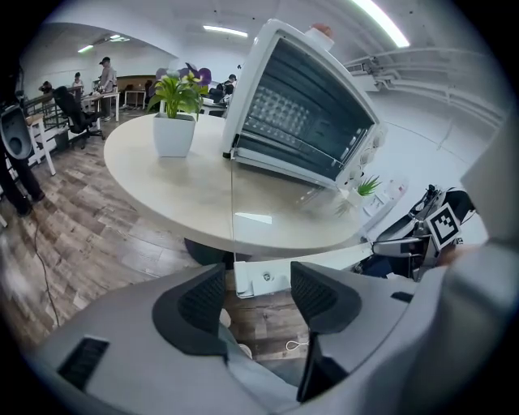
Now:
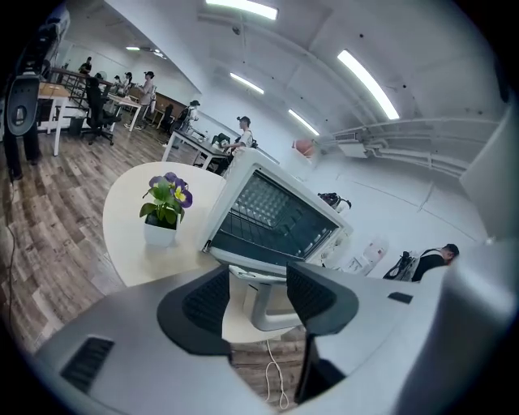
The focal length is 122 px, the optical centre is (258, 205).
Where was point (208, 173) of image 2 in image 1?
[210, 117]
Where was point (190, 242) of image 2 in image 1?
[210, 153]
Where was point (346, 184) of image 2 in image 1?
hidden
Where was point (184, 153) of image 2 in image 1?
hidden
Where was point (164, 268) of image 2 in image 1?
[184, 173]
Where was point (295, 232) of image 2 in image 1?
[324, 144]
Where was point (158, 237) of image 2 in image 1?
[172, 138]
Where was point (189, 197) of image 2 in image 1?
[206, 74]
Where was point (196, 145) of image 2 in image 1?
hidden
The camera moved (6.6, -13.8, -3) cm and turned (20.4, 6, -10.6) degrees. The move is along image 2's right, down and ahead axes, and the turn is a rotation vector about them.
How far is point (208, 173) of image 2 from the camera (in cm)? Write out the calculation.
In image 1: (210, 117)
Lens distortion: too large to triangulate
Depth by eye ≈ 85.4 cm
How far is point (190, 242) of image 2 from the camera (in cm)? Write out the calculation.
In image 1: (210, 153)
Lens distortion: too large to triangulate
Depth by eye ≈ 28.9 cm
